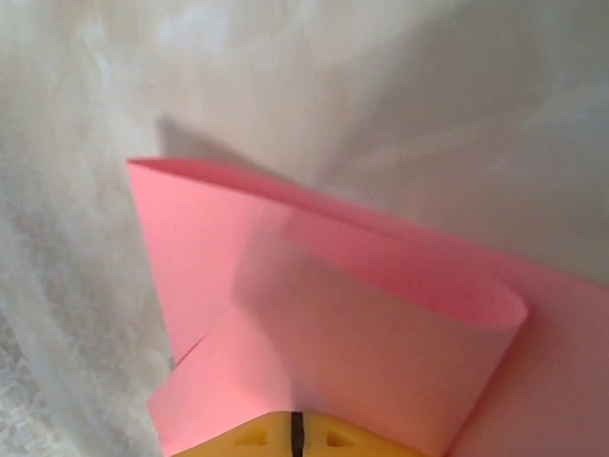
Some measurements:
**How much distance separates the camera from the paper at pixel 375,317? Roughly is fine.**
The paper at pixel 375,317 sits about 7 cm away.

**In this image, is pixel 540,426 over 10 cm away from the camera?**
no

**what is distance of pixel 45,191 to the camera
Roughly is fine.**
Around 15 cm.

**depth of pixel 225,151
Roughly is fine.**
Depth: 8 cm.

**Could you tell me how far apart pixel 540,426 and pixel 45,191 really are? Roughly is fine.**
Best guess: 14 cm.

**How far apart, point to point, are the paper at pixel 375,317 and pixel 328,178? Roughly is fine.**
It comes to 2 cm.

